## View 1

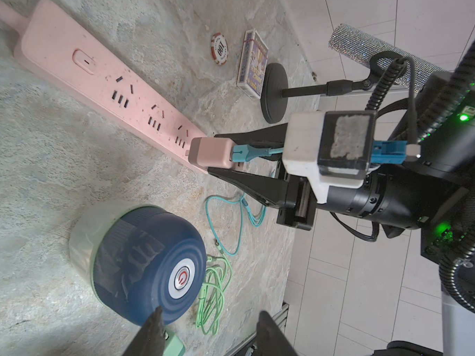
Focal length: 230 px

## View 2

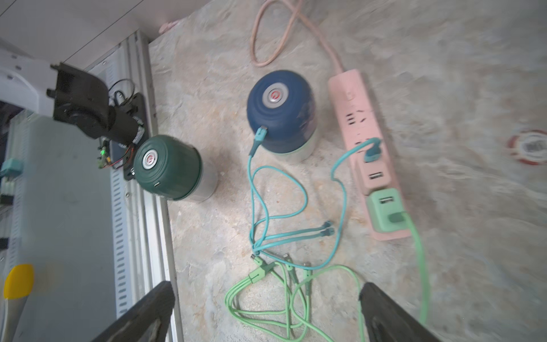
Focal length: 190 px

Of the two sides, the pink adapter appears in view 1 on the left.
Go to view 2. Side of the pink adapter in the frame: right.
